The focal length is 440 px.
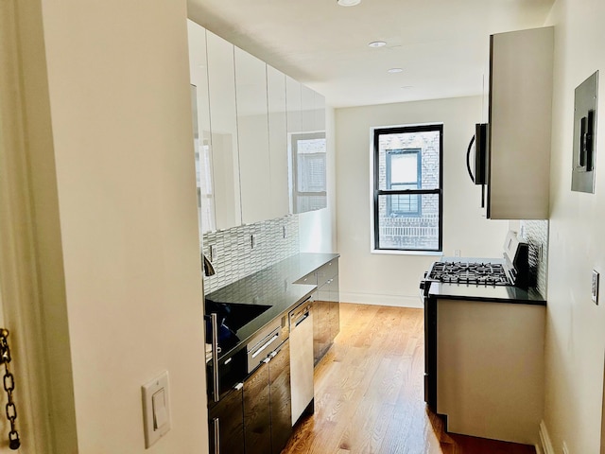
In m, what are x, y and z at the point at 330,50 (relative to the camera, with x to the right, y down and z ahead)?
(0.19, -1.21, 3.06)

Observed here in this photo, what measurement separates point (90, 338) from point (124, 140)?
1.08ft

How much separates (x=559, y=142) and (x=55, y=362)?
245 centimetres

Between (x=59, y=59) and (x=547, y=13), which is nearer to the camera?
(x=59, y=59)

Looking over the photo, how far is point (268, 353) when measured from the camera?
2.34 m

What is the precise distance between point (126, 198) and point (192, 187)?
0.22m

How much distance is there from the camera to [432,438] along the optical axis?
2721mm

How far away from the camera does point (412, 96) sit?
4.86 m

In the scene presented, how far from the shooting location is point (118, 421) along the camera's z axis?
0.75 m

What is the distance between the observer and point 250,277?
3418mm

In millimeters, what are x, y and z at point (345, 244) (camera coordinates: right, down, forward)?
(551, 224, 5699)

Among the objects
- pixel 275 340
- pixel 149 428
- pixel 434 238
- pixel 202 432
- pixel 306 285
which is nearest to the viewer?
pixel 149 428

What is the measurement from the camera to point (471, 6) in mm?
2355

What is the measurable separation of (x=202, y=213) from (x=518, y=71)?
1928 mm

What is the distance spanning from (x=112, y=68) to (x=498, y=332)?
8.36ft

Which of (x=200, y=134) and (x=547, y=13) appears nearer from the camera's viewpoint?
(x=200, y=134)

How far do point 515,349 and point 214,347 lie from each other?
73.6 inches

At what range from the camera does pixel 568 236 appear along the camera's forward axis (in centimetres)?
203

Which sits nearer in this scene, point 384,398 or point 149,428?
point 149,428

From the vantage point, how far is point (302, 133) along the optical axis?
354 centimetres

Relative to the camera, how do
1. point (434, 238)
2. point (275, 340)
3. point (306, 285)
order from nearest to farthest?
point (275, 340) → point (306, 285) → point (434, 238)

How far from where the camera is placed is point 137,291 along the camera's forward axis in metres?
0.79

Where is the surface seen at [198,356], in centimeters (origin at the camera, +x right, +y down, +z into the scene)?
(-24, 29, 101)
